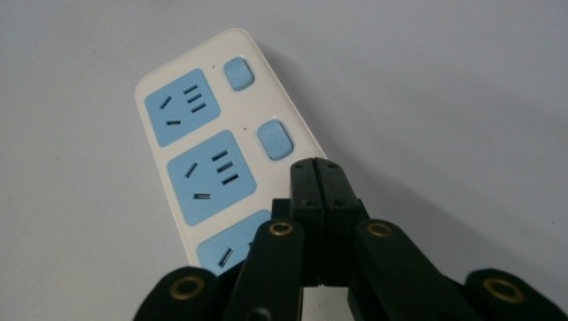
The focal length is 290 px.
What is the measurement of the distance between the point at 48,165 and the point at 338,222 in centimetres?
20.1

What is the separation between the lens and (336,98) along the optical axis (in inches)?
6.30

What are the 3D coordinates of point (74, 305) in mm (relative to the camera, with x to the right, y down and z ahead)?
(-109, 76, 150)

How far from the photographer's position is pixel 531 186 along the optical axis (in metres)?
0.126

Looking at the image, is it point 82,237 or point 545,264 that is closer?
point 545,264

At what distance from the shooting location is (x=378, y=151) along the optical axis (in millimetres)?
145

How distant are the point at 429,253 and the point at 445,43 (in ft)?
0.366

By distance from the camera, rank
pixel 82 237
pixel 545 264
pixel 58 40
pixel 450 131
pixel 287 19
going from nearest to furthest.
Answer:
1. pixel 545 264
2. pixel 450 131
3. pixel 82 237
4. pixel 287 19
5. pixel 58 40

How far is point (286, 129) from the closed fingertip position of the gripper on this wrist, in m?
0.026

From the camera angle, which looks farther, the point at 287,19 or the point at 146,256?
the point at 287,19

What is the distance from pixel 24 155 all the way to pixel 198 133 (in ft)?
0.482

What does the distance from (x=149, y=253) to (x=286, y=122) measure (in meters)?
0.099

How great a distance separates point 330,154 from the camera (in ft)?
0.494

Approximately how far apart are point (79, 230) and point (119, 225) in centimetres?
2.7

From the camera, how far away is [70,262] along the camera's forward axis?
159 millimetres

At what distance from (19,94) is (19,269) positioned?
0.132 m

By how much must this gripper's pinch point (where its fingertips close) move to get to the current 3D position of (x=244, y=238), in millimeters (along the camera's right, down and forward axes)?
(-24, 24, 2)

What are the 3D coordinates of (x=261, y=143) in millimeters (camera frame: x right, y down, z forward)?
(-9, -7, 128)

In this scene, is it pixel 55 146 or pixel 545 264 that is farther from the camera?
pixel 55 146

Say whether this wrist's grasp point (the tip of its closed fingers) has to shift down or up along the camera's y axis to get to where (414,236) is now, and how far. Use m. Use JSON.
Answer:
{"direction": "down", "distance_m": 0.027}

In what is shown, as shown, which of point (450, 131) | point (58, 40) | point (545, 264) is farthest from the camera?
point (58, 40)

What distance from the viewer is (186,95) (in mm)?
145

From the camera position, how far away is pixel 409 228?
0.430ft

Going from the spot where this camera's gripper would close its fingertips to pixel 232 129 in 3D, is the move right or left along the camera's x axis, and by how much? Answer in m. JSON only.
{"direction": "left", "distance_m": 0.032}

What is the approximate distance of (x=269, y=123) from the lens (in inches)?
5.05

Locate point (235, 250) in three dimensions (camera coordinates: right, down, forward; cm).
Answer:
(-1.9, 3.5, 11.3)

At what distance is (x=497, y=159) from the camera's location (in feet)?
0.435
